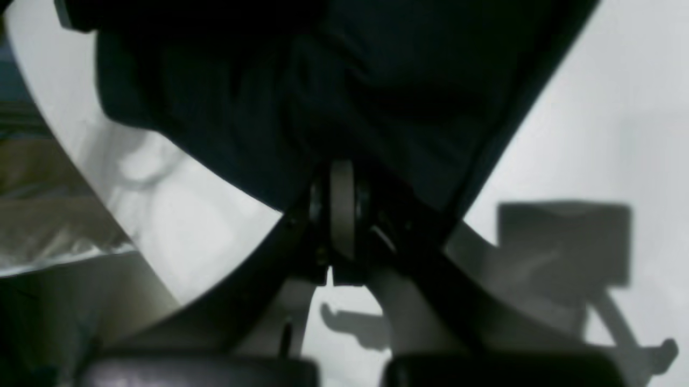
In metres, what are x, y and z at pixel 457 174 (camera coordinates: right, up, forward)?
(0.054, 0.009, 0.143)

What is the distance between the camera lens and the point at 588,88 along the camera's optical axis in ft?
0.412

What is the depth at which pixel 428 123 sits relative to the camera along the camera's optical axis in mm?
146

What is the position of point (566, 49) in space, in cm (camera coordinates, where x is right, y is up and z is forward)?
(9.7, 6.4, 12.8)

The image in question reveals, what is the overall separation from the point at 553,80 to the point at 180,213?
0.847 feet

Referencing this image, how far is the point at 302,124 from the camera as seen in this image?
184 millimetres

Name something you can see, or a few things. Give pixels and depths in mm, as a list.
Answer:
- fabric (349, 80): 168 mm

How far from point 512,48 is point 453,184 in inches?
2.60

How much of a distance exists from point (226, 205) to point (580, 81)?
21.6 cm

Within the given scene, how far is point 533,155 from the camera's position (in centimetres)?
13.6

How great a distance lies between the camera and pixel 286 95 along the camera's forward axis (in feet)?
0.608

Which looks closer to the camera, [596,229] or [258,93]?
[596,229]

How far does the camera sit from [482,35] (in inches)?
5.35

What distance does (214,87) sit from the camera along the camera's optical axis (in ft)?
0.686

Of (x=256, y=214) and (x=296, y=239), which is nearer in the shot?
(x=296, y=239)

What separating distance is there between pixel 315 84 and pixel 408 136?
0.067m

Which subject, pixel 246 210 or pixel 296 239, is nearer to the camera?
pixel 296 239

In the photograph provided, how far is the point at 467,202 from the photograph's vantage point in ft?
0.479
